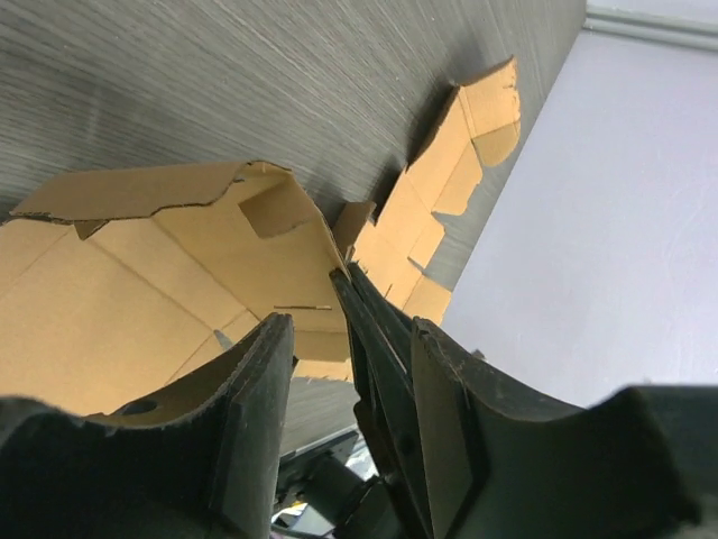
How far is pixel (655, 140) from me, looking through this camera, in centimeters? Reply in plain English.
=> The camera is separated from pixel (655, 140) by 67.3cm.
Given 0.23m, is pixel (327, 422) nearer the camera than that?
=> No.
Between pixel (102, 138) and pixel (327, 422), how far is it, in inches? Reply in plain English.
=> The straight-line distance between pixel (327, 422) and pixel (102, 138) is 17.0in.
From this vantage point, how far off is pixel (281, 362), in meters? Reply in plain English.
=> Pixel (281, 362) sits 0.129m from the camera.
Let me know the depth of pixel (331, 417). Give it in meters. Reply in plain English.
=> Pixel (331, 417) appears at a camera distance of 0.538m.
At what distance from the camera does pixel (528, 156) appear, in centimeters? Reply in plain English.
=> The distance from the camera to pixel (528, 156) is 75.0cm.
